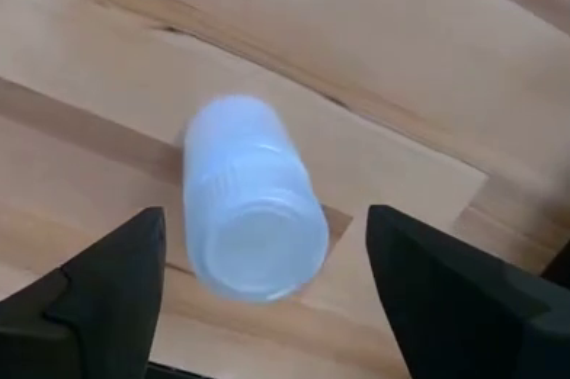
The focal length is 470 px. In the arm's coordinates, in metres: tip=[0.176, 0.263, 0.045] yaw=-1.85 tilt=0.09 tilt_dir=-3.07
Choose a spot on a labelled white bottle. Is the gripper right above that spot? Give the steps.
Labelled white bottle: pixel (256, 231)
Where the gripper would land: (275, 224)
Offset right in the image ~ -0.005 m
Offset up in the image ~ 0.004 m
Image right, in the arm's axes = (cos(yaw), sin(yaw)) = (cos(-1.85), sin(-1.85)) = (-0.276, -0.961)
Image up, in the arm's axes = (-sin(yaw), cos(yaw)) = (0.961, -0.276)
Move = offset right * image right + offset up * image up = -0.005 * (-0.276, -0.961) + 0.004 * (0.961, -0.276) = (0.005, 0.004) m
Target = tip + move = (0.176, 0.263) + (0.005, 0.004) = (0.181, 0.267) m
Distance to move = sqrt(0.005**2 + 0.004**2) = 0.006 m
Lined up (within 0.02 m)? 0.006 < 0.02, so yes
